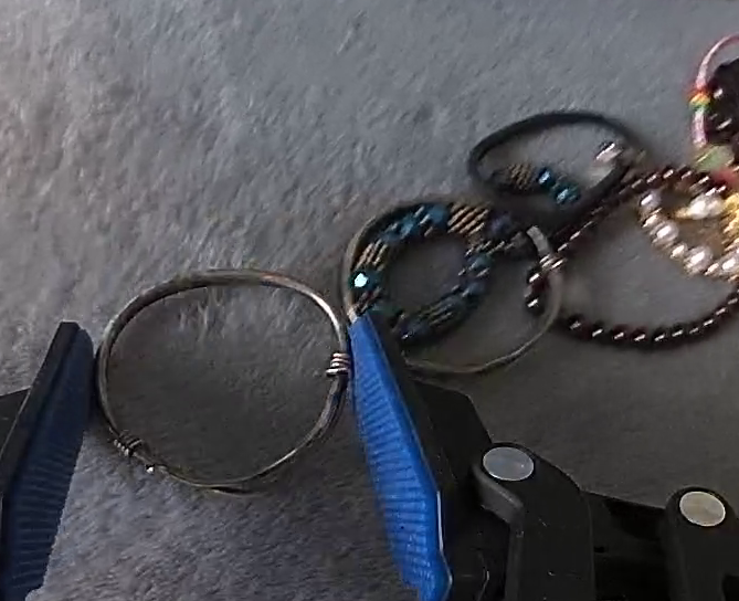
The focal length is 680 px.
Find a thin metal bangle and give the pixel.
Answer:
[115,358]

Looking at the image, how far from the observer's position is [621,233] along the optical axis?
6.79 inches

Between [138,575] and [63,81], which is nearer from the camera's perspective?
[138,575]

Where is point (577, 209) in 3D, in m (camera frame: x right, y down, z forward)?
(0.053, -0.021, 0.166)

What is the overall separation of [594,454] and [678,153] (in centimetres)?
11.1

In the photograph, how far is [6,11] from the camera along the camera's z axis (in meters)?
0.167

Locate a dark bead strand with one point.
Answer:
[656,337]

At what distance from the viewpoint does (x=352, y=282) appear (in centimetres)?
14.4

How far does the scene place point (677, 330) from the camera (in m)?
0.155

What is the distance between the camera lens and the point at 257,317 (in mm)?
136

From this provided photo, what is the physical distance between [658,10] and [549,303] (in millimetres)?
172

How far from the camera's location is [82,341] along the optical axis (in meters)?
0.111

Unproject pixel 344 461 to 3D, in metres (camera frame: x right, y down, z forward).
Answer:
(-0.004, 0.030, 0.123)

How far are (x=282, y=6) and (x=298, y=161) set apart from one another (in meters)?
0.065

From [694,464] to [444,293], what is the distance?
7.1cm

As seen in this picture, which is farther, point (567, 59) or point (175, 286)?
point (567, 59)

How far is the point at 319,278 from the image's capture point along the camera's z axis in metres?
0.145

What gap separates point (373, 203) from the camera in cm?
15.9

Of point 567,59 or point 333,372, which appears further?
point 567,59
